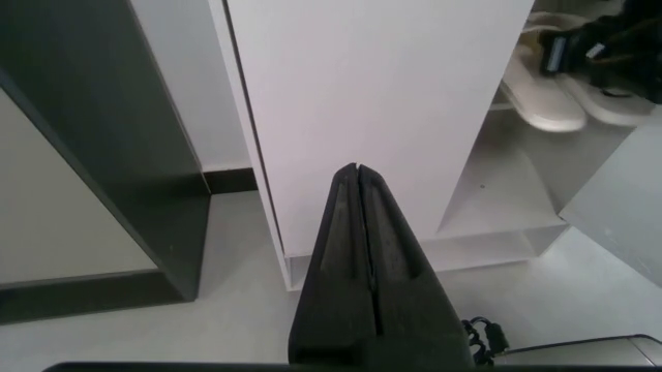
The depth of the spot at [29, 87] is 8.9in.
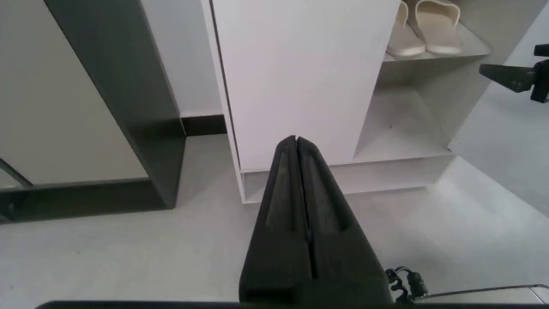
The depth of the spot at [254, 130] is 15.8in.
